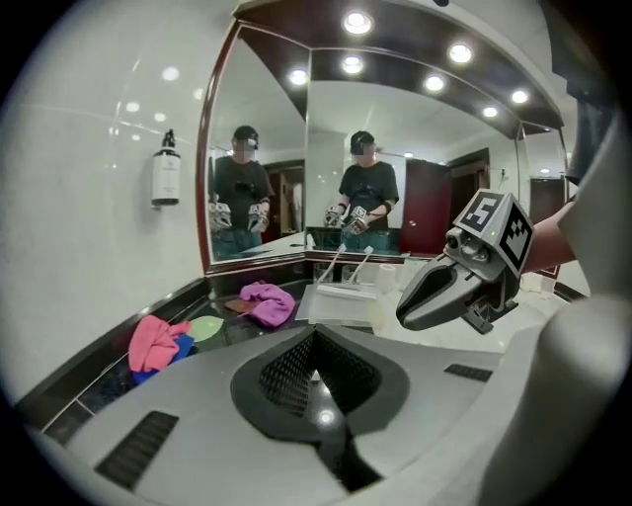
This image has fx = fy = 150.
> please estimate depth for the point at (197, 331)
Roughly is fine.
approximately 30 cm
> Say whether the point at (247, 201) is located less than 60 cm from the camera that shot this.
yes
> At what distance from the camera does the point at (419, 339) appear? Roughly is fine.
approximately 31 cm
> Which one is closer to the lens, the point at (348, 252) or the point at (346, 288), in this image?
the point at (346, 288)
